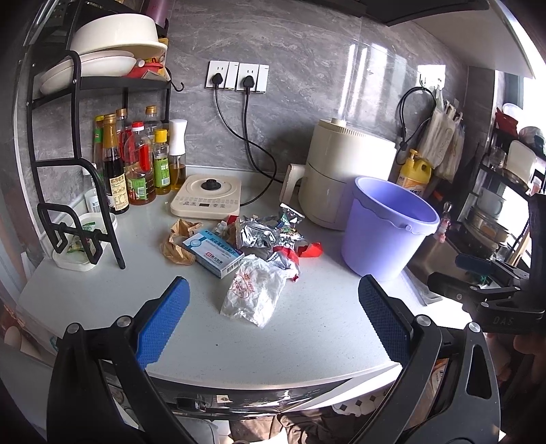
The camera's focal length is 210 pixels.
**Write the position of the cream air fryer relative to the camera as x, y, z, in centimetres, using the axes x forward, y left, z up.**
(42.5, -15.2, 14.3)

